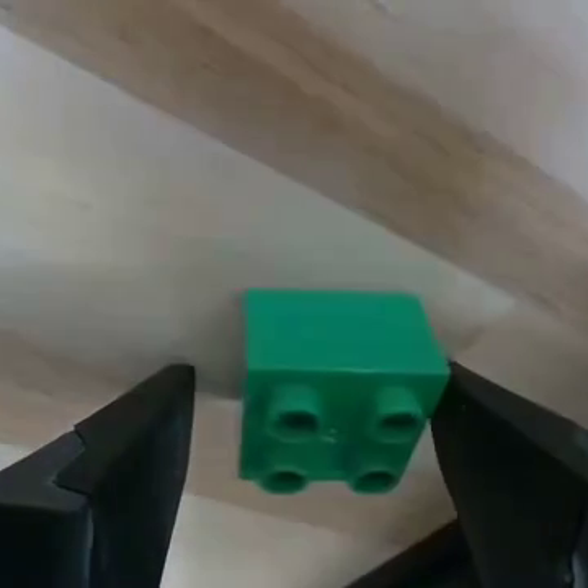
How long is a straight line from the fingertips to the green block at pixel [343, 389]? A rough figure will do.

Distance is 1 inch.

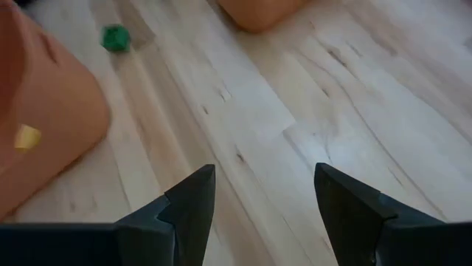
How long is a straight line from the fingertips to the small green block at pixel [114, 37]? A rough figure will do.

Distance is 14 inches.

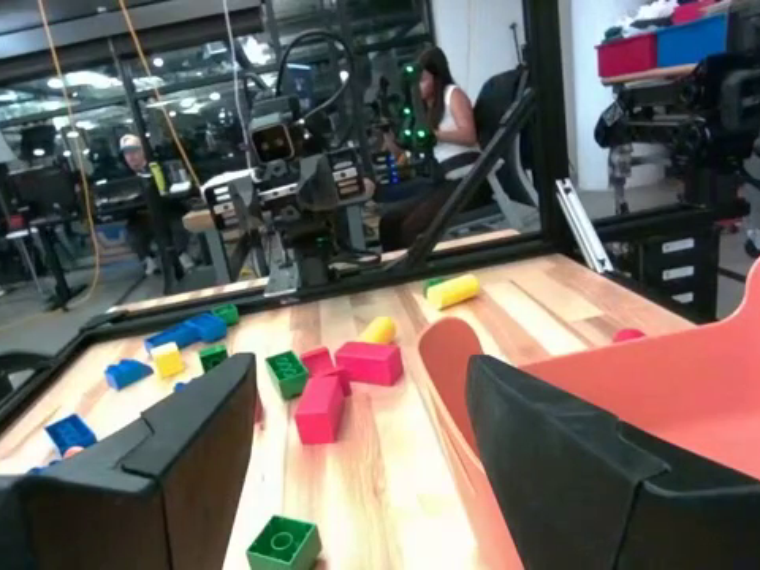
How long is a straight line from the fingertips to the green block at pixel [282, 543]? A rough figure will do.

Distance is 9 inches.

